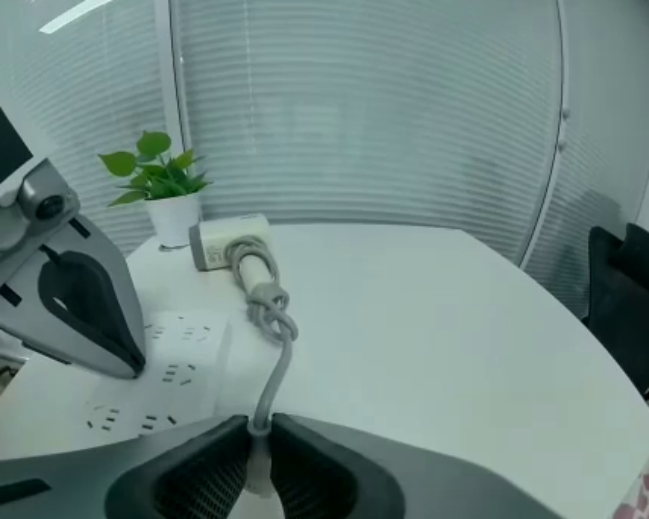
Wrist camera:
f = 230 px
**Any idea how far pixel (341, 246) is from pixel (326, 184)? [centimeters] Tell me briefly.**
Pixel (341, 246) and pixel (326, 184) sit about 21.2 cm from each other.

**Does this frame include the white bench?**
yes

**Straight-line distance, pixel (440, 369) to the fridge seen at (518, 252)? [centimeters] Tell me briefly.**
The camera can't see the fridge from here.

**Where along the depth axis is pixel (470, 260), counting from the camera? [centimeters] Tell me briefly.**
The range from the camera to pixel (470, 260) is 45.0 cm.

